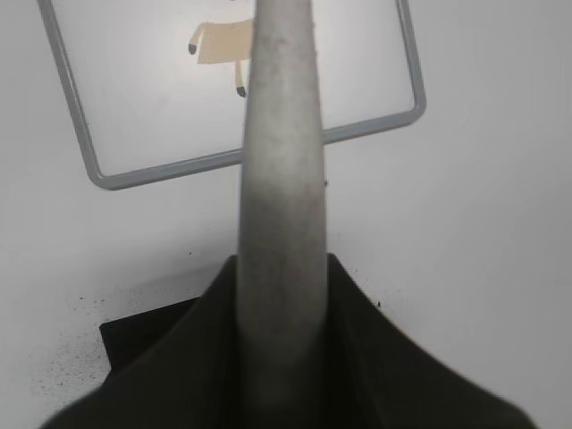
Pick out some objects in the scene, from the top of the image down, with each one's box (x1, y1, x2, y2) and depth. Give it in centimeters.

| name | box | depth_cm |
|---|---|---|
| gray framed whiteboard | [38, 0, 426, 189] | 27.8 |
| tan paper animal cutout | [189, 19, 253, 97] | 27.8 |

